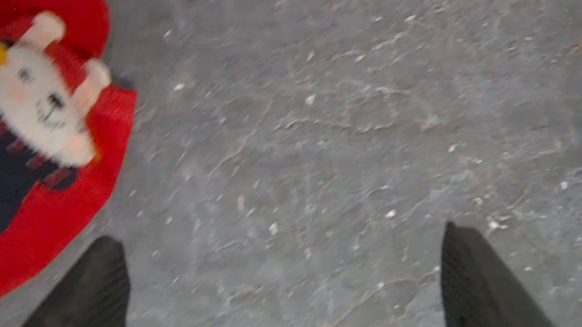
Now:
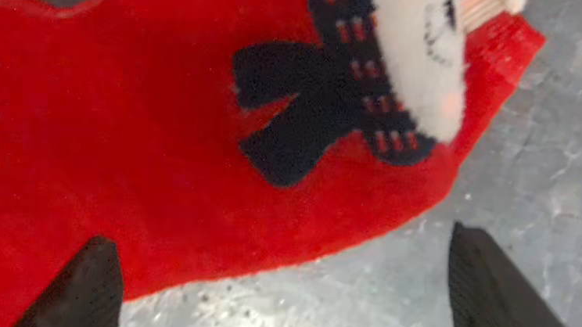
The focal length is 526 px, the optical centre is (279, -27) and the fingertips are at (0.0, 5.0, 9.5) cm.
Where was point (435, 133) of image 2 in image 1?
[73, 163]
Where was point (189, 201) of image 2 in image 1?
out of view
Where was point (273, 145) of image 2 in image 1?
out of view
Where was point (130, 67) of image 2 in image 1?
out of view
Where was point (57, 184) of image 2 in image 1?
out of view
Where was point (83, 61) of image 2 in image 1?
out of view
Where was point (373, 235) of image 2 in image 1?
[72, 237]
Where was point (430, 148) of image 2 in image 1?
[76, 172]
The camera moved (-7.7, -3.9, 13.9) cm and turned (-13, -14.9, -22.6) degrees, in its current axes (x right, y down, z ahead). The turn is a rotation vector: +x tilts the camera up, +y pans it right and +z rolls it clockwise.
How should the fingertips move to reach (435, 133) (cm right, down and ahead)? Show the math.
In image 1: (73, 163)
Lens distortion: small
With the camera's turn undone = (73, 163) rotated by (13, 14.9, 22.6) degrees = (193, -27)
Shift in x = 193 - 435 = -242 px
Pixels from centre = 193 - 279 = -86 px
Depth = (focal length * move right - pixels from centre * move ahead) / shift = (526 * (-7.7) - (-86) * 13.9) / (-242) = (-4050.2 - (-1195.4)) / (-242) = -2854.8 / (-242) = 11.8 cm
Right of the camera: about 3.5 cm
Down from the camera: about 3.4 cm
Offset = (right, down, depth) - fingertips = (3.5, 3.4, 11.8) - (0.0, 5.0, 9.5) = (3.5, -1.6, 2.3) cm
Is that point where the fingertips would close? no
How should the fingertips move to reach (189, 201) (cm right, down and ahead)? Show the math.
In image 1: out of view, so can't triangulate
Depth: about 12.6 cm
Right of the camera: about -2.2 cm
Down from the camera: about 5.1 cm
Offset = (right, down, depth) - fingertips = (-2.2, 5.1, 12.6) - (0.0, 5.0, 9.5) = (-2.2, 0.1, 3.1) cm
Is that point where the fingertips would close? no
